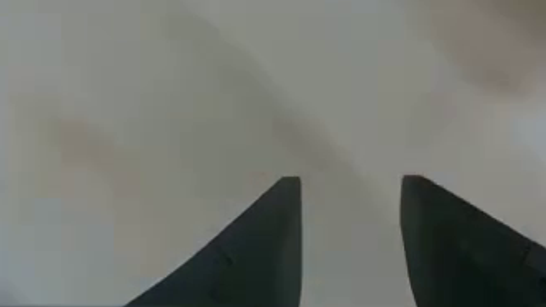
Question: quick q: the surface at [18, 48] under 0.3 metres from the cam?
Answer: Yes

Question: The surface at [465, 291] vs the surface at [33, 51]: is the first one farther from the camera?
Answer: No

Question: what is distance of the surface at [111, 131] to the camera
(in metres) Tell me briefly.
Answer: The z-distance from the camera to the surface at [111, 131] is 0.152 metres.

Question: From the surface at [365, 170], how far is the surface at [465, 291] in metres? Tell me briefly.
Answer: Measured point to point, the surface at [365, 170] and the surface at [465, 291] are 0.081 metres apart.

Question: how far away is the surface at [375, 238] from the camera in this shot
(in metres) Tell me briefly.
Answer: The distance from the camera to the surface at [375, 238] is 0.158 metres.

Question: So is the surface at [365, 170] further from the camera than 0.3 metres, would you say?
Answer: No

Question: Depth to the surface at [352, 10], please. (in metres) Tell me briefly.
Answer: The depth of the surface at [352, 10] is 0.144 metres.

